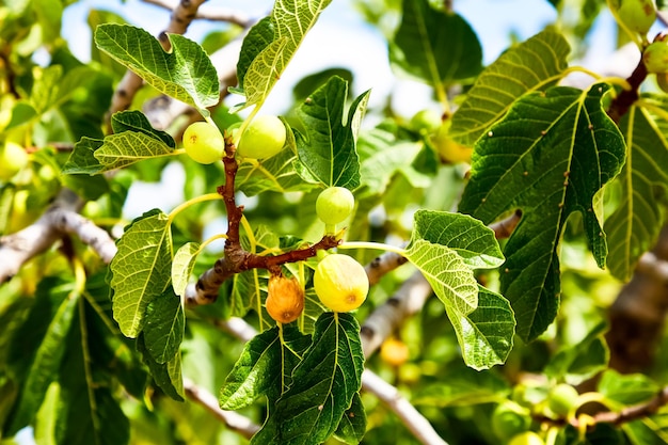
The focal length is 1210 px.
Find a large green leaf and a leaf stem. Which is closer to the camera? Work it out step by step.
Large green leaf: at (543, 188), depth ~ 78.3 cm
Leaf stem: at (372, 247), depth ~ 66.9 cm
Compare the depths: 66.9 < 78.3
Closer: leaf stem
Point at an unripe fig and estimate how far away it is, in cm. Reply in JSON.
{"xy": [340, 283], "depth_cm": 64.1}
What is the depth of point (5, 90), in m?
1.06
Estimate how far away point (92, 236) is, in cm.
83.3
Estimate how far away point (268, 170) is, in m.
0.74
